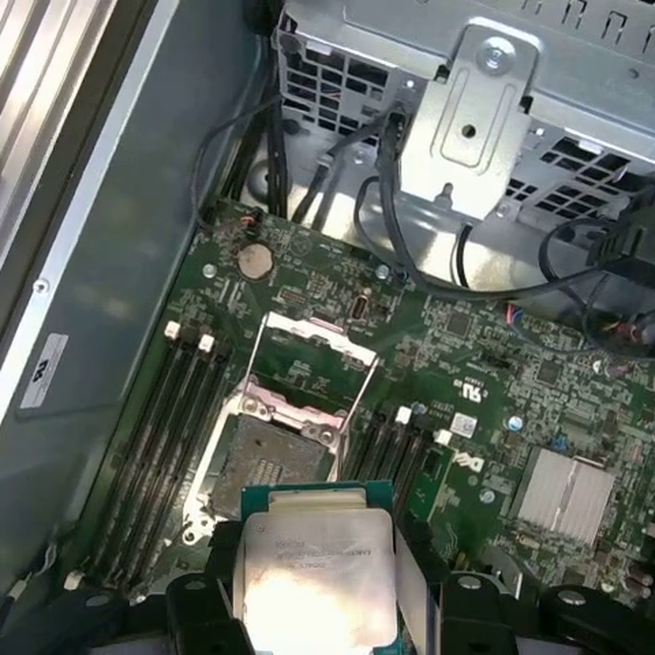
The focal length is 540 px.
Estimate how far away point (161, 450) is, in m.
0.307
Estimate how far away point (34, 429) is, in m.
0.215
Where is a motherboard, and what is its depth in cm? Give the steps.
Pixel: (300, 365)
Opposite edges: (137, 379), (651, 578)
Apparent span = √((651 - 137)² + (578 - 379)²) = 551 px
Real span ≈ 30.8 cm
Depth = focal length · real span / apparent span = 540 · 30.8 / 551 = 30.2 cm
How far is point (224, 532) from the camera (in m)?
0.148
